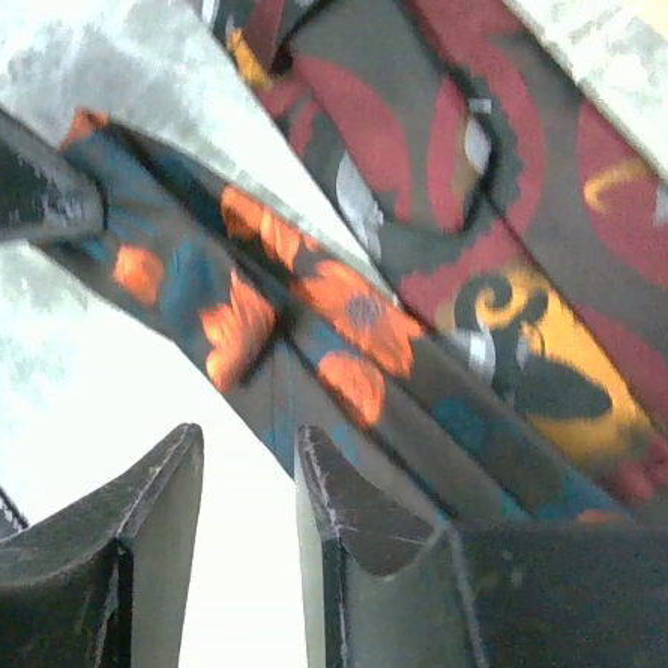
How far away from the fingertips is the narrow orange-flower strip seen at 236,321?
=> About 5.4 cm.
